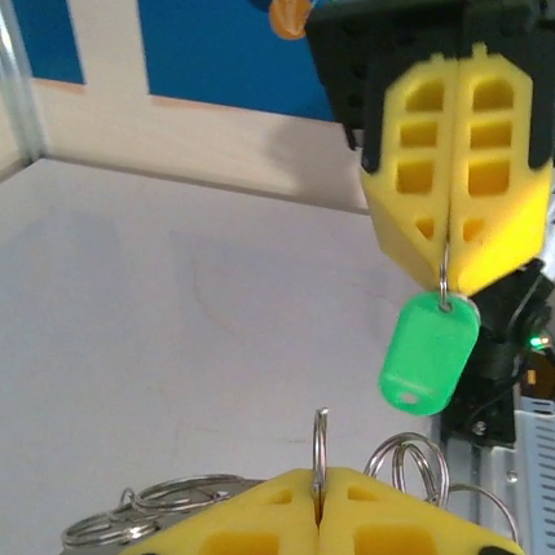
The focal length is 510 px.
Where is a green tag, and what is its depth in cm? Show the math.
Position in the image: (434, 339)
Opposite edges: (392, 340), (464, 365)
Span in the image = √((464 - 392)² + (365 - 340)²) = 76 px
Real span ≈ 2.0 cm
Distance = focal length · real span / span in the image = 510 · 2.0 / 76 = 13.4 cm
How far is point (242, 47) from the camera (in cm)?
71.5
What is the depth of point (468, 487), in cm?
43.8
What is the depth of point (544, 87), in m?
0.131
